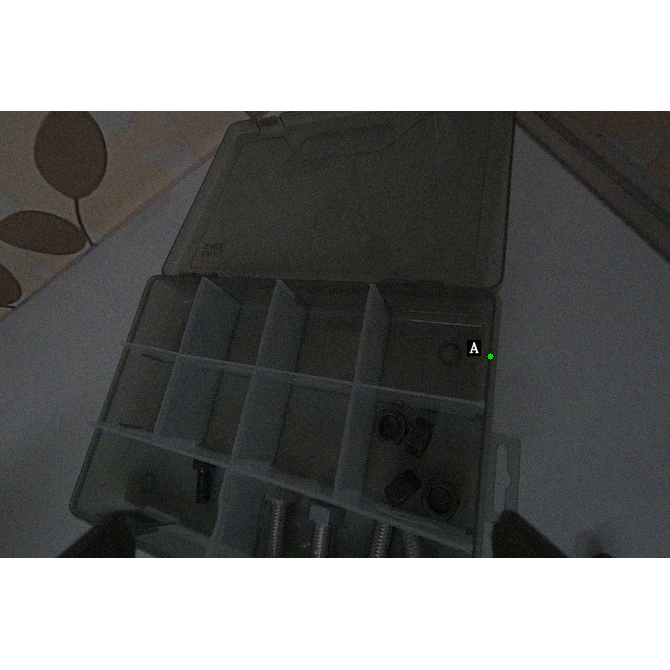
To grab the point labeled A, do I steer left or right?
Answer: right
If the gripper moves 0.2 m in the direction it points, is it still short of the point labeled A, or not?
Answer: no
